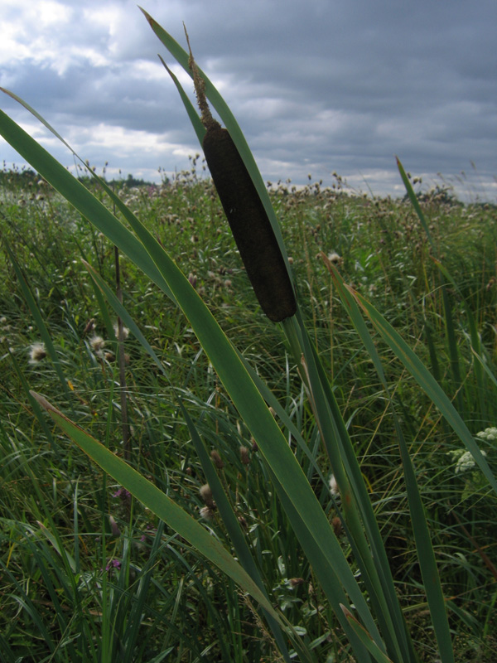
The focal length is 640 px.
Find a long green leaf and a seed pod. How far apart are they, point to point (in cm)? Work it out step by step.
Long green leaf: pixel (158, 503), depth ≈ 48.1 cm
Seed pod: pixel (244, 215), depth ≈ 53.6 cm
Offset in the image plane ≈ 23.5 cm
Depth offset = 53.6 - 48.1 = 5.5 cm
Straight-line distance = √(offset in the image plane² + depth offset²) = √(23.5² + 5.5²) = 24.1 cm
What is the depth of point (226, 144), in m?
0.53
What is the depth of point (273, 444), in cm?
47.8
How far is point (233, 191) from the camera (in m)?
0.53
